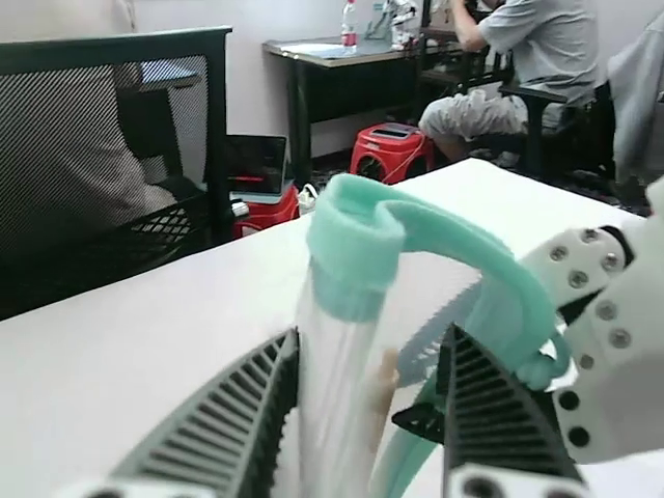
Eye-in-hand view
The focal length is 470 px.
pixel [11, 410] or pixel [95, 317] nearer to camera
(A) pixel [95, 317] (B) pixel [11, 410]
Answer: (B)
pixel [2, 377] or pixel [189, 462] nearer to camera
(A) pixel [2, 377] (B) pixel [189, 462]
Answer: (B)
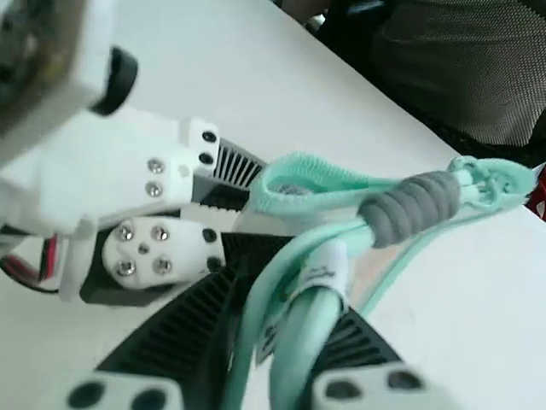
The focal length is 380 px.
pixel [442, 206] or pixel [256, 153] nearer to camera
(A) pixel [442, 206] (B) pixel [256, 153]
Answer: (A)
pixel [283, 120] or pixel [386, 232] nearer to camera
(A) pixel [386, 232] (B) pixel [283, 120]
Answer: (A)
